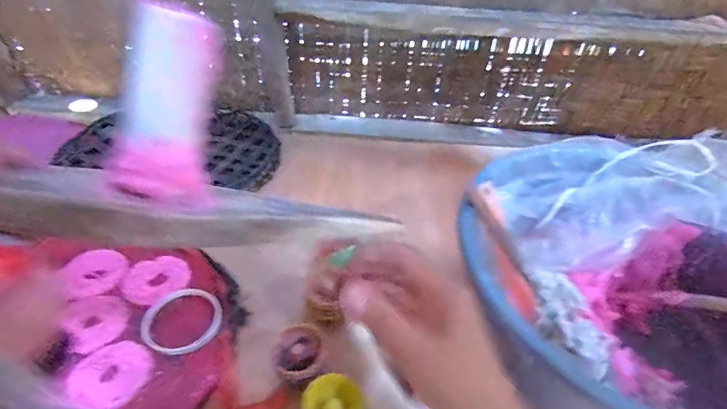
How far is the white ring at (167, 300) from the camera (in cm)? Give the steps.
Edges: (140, 322), (222, 322)
Real size ≈ 10.5 cm
Size in pixels = 222 − 140 = 82 px
Focal length ≈ 390 px
Distance from the camera = focal length × real size ÷ size in pixels = 390 × 10.5 ÷ 82 = 49.9 cm
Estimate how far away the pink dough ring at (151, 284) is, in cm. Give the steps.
Edges: (123, 295), (187, 262)
Real size ≈ 10.0 cm
Size in pixels = √((187 − 123)² + (295 − 262)²) = 72 px
Distance from the camera = focal length × real size ÷ size in pixels = 390 × 10.0 ÷ 72 = 54.2 cm
